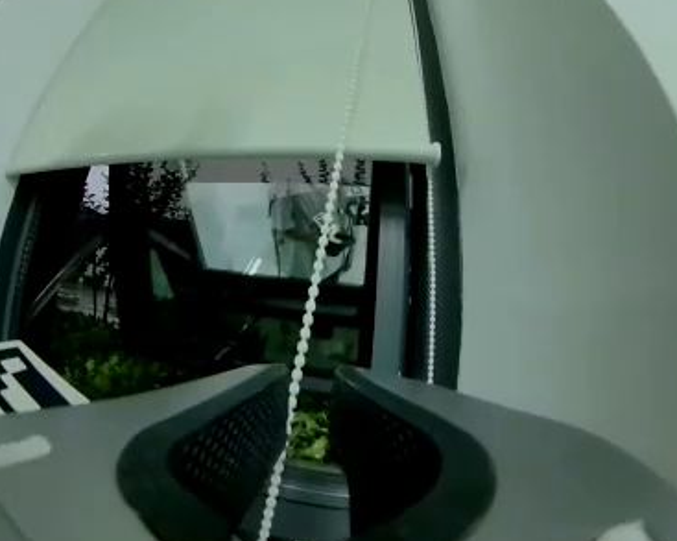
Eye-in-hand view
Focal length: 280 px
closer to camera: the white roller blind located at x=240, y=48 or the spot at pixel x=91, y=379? The white roller blind located at x=240, y=48
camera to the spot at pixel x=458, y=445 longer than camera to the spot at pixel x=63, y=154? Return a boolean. False
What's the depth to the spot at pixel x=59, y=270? Around 461 mm
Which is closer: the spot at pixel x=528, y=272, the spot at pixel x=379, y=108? The spot at pixel x=528, y=272
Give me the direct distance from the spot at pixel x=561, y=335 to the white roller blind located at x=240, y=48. Around 437 mm
